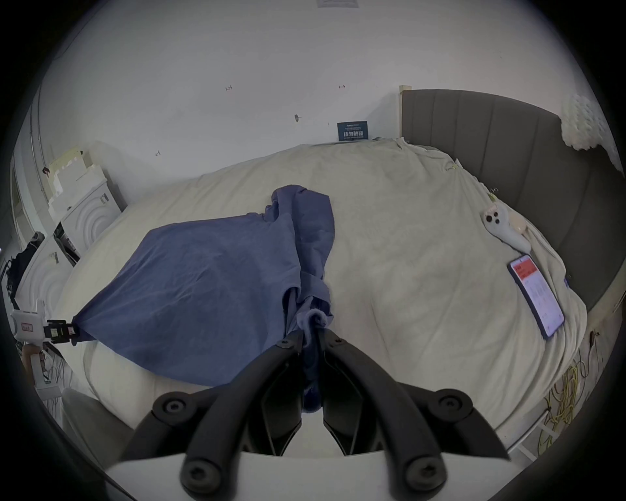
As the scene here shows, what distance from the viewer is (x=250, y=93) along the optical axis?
2.421 ft

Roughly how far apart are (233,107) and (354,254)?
1084mm

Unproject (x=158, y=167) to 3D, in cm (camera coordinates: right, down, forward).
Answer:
(-111.4, -60.2, 93.5)

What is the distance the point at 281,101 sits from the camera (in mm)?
793

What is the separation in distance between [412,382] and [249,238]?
344 millimetres

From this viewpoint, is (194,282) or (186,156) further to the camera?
(186,156)

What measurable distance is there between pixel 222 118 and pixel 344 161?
2.662 ft

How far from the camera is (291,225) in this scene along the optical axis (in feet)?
1.029

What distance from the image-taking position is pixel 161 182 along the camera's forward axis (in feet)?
3.332

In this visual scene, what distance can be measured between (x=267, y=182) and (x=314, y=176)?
15.9 centimetres

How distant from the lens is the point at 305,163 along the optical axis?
64.9 centimetres

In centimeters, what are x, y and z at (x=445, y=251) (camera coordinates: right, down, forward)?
(22.4, 0.1, 26.3)

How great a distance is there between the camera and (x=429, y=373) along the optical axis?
0.153 metres

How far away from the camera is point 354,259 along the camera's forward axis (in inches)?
11.36

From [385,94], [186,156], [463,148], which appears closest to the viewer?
[463,148]

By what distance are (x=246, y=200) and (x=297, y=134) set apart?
0.694m

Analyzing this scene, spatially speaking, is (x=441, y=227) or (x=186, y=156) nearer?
(x=441, y=227)

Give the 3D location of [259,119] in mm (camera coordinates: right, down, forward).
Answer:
(-307, -743, 854)

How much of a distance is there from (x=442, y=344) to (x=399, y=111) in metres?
1.178

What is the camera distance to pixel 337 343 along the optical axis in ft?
0.274

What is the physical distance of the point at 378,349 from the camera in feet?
0.621

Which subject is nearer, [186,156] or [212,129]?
[212,129]

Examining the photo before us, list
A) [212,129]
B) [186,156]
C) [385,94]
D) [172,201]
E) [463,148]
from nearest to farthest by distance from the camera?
[463,148]
[172,201]
[385,94]
[212,129]
[186,156]
